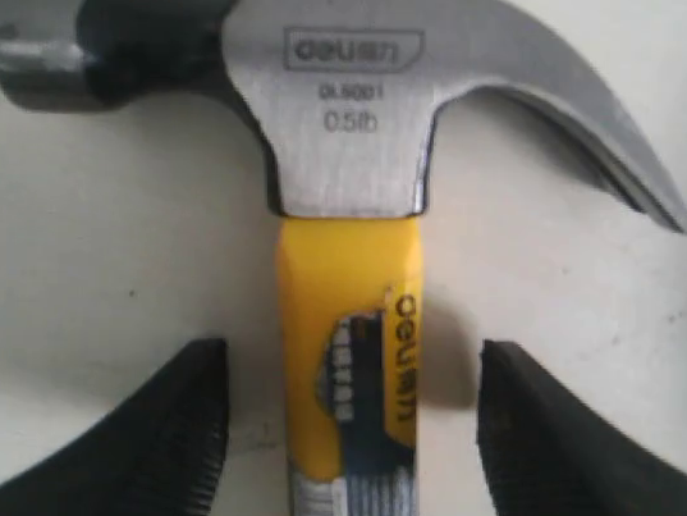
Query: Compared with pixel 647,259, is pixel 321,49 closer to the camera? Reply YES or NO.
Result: YES
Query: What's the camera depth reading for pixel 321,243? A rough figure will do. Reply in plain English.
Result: Pixel 321,243 sits about 97 millimeters away.
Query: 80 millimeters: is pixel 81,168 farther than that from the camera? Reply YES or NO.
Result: YES
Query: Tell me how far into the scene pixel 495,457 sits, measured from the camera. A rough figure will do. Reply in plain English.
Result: Its depth is about 109 millimeters.
